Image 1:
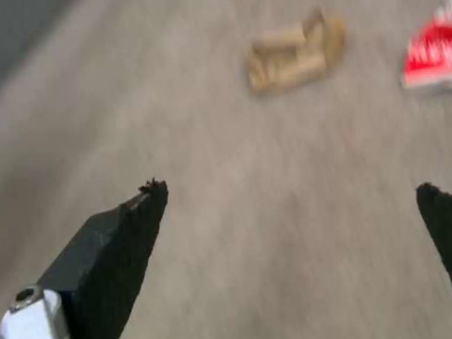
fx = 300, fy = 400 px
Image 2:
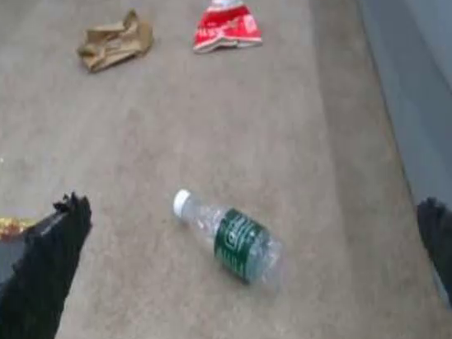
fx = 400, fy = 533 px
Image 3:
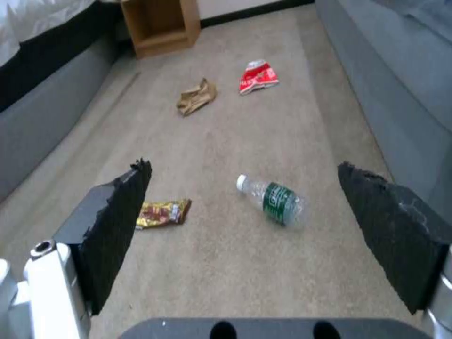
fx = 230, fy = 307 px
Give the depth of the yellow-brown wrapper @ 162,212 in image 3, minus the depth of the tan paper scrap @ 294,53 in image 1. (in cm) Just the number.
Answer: 11.8
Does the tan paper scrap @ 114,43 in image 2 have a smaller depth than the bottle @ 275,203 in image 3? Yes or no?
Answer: No
